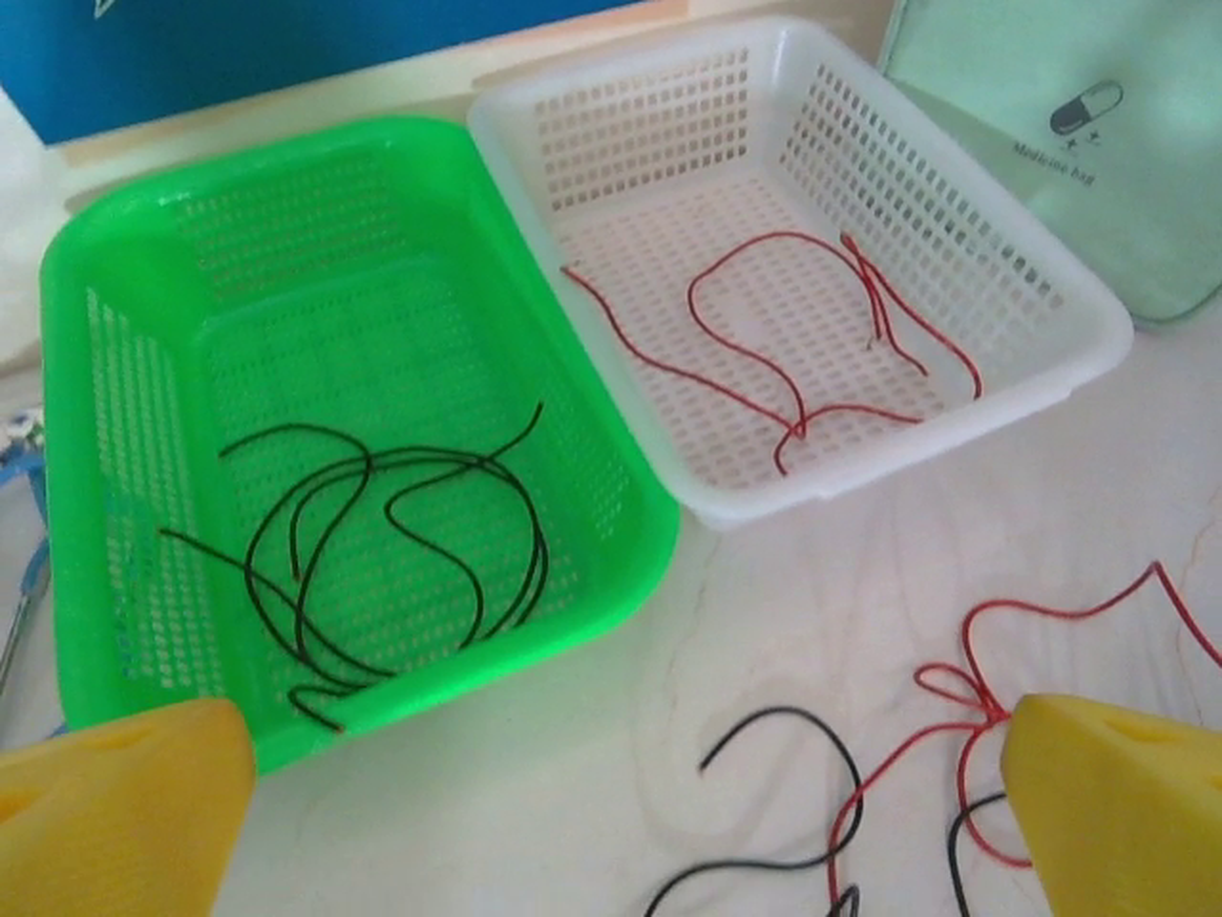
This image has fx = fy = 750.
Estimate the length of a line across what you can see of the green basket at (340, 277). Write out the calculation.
True span ≈ 25.5 cm
Edges: (52, 536), (570, 329)
Span in the image = sqrt((570 - 52)^2 + (536 - 329)^2) = 558 px
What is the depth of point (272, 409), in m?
0.476
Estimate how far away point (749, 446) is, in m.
0.457
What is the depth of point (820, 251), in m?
0.544
